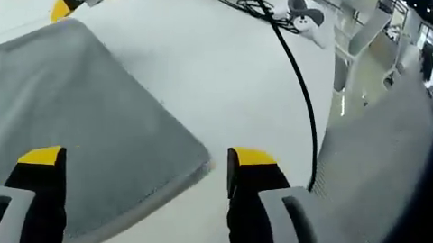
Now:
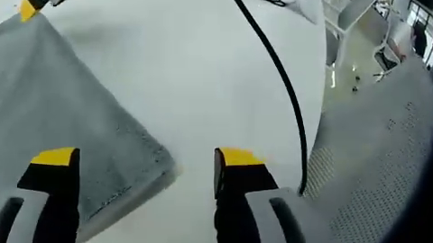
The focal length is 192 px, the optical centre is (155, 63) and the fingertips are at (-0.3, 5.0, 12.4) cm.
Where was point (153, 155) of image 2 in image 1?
[195, 150]
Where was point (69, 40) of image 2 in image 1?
[107, 47]
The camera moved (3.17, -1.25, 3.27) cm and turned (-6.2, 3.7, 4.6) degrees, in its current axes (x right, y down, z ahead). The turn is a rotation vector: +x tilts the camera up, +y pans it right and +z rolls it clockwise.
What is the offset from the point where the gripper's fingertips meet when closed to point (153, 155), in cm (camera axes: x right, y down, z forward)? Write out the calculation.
Same point in image 1: (195, 150)
Lens distortion: too large to triangulate
Estimated depth ~ 14.3 cm
Right of the camera ~ -0.1 cm
Down from the camera ~ 7.4 cm
Offset = (right, down, depth) - fingertips = (-0.1, 7.4, 14.3) - (-0.3, 5.0, 12.4) = (0.2, 2.4, 1.9) cm
If I closed now, would that point be between the fingertips? no
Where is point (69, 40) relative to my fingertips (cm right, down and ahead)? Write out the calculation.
Same point in image 1: (107, 47)
Lens distortion: too large to triangulate
Estimated depth ~ 25.2 cm
Right of the camera ~ -12.3 cm
Down from the camera ~ -3.3 cm
Offset = (right, down, depth) - fingertips = (-12.3, -3.3, 25.2) - (-0.3, 5.0, 12.4) = (-12.0, -8.3, 12.8) cm
If I closed now, would that point be between the fingertips? no
